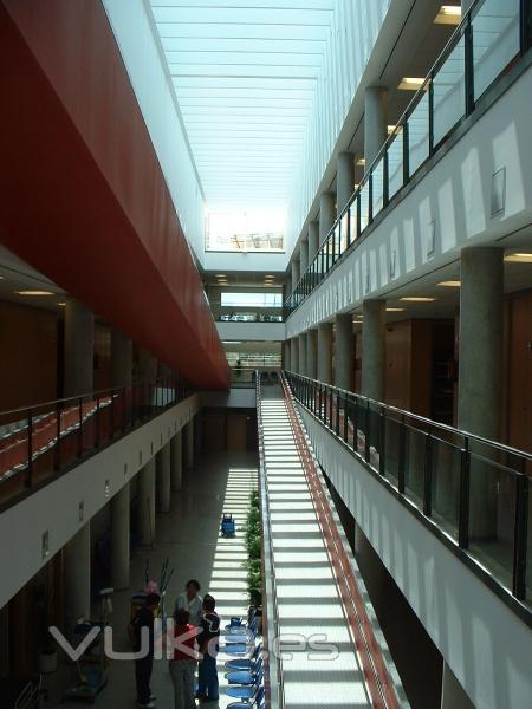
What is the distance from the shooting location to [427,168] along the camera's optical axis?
6477 millimetres

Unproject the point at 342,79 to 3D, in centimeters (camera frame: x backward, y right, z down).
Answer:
(-1343, 143, -516)

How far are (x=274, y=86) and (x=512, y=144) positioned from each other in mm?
16735

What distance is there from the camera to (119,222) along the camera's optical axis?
5988mm

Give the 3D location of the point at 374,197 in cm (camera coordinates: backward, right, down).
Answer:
(-935, 141, -205)

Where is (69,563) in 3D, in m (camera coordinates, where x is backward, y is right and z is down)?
(-11.70, -3.22, 3.41)

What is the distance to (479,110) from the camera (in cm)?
504

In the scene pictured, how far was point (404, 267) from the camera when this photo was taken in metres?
7.50

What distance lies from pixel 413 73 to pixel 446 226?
5891mm

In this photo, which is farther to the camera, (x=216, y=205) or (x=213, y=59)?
(x=216, y=205)

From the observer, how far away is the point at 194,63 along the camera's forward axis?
1878cm

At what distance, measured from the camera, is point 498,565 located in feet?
13.4

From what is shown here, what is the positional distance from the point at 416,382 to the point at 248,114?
11525mm

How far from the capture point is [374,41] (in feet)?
31.7

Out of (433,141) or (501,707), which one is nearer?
(501,707)

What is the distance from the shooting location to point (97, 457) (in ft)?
31.3

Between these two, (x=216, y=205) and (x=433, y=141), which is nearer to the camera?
(x=433, y=141)

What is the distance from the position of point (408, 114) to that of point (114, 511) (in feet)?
34.8

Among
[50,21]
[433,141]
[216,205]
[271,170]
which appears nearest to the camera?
[50,21]

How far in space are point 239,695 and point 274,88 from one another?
635 inches

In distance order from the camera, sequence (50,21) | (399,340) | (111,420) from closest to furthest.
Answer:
(50,21) → (111,420) → (399,340)

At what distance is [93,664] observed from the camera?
32.8 ft

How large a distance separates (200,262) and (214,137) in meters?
10.1
